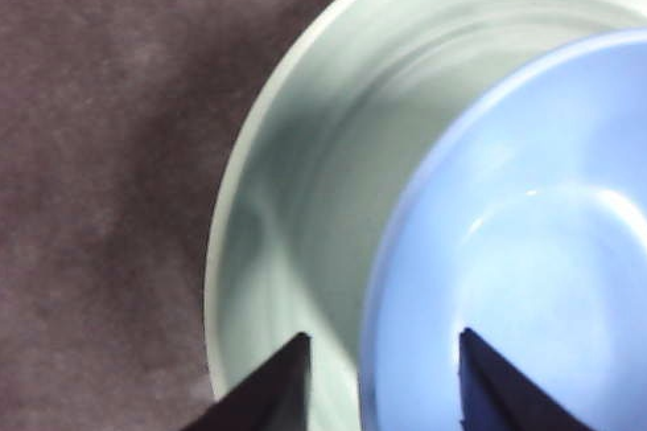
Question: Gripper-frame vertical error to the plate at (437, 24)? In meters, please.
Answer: up: 0.059 meters

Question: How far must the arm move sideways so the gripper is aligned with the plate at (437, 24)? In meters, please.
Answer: right: 0.013 meters

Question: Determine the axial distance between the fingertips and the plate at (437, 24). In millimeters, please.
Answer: 72 millimeters

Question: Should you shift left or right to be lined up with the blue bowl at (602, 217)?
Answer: right

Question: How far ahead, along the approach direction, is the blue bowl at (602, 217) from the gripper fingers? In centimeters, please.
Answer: 6.1 centimeters

